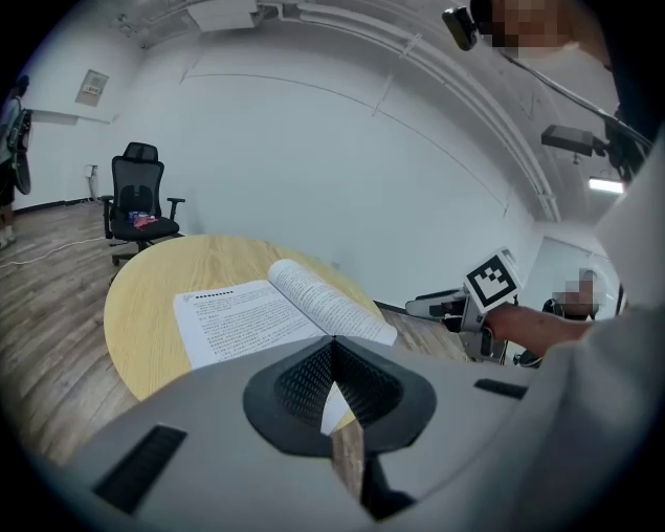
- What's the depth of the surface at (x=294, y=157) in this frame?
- 1366 millimeters.
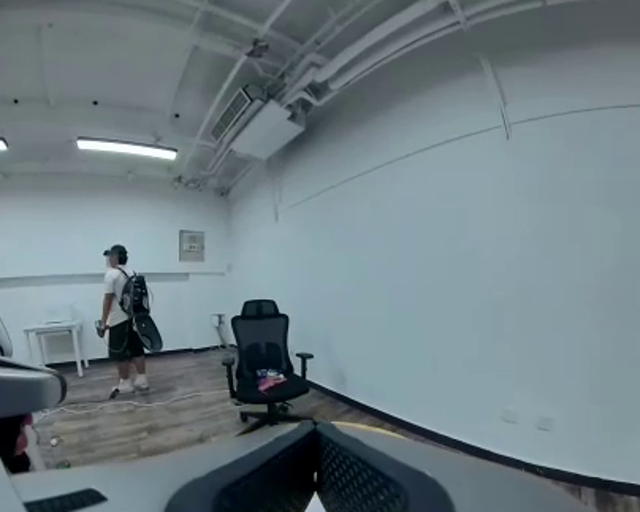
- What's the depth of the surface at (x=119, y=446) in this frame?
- 1073 millimeters.
